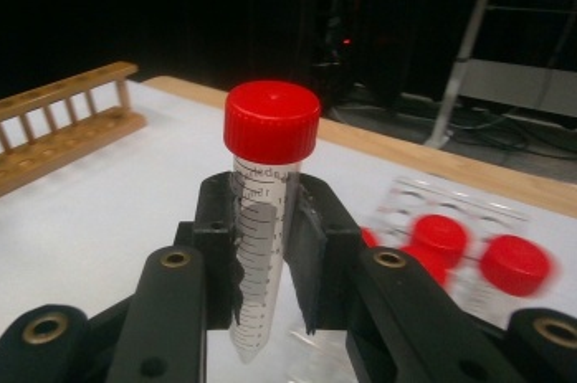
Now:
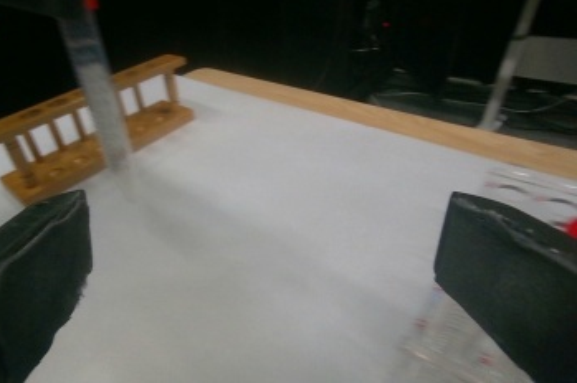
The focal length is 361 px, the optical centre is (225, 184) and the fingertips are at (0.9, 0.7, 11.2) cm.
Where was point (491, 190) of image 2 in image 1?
[394, 196]
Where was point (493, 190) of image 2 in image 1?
[396, 196]
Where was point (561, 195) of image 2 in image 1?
[448, 200]
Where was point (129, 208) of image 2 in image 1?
[68, 211]
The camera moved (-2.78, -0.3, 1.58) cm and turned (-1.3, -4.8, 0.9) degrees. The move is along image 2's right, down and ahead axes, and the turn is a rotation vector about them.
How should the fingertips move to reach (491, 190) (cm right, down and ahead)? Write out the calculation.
In image 1: (394, 196)
Lens distortion: small
Corrected for the turn = (394, 196) rotated by (1.3, 4.8, -0.9) degrees = (432, 185)
Disparity in x = 432 − 491 = -59 px
Pixels from centre = 432 − 225 = 207 px
Depth = (focal length × move right − pixels from centre × move ahead) / disparity = (361 × (-2.78) − 207 × 1.58) / (-59) = (-1003.58 − 327.06) / (-59) = -1330.64 / (-59) = 22.6 cm
Right of the camera ≈ 16.9 cm
Down from the camera ≈ 0.4 cm
Offset = (right, down, depth) − fingertips = (16.9, 0.4, 22.6) − (0.9, 0.7, 11.2) = (16.0, -0.3, 11.4) cm
Between the fingers? no
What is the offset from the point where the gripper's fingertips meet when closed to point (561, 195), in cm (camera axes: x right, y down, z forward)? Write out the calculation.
In image 1: (448, 200)
Lens distortion: small
Corrected for the turn = (448, 200) rotated by (1.3, 4.8, -0.9) degrees = (492, 189)
Disparity in x = 492 − 561 = -69 px
Pixels from centre = 492 − 225 = 267 px
Depth = (focal length × move right − pixels from centre × move ahead) / disparity = (361 × (-2.78) − 267 × 1.58) / (-69) = (-1003.58 − 421.86) / (-69) = -1425.44 / (-69) = 20.7 cm
Right of the camera = (x − centre x) × depth / focal length = (561 − 225) × 20.7 / 361 = 19.3 cm
Down from the camera = (y − centre y) × depth / focal length = (195 − 184) × 20.7 / 361 = 0.6 cm
Offset = (right, down, depth) − fingertips = (19.3, 0.6, 20.7) − (0.9, 0.7, 11.2) = (18.4, -0.1, 9.5) cm
Between the fingers? no
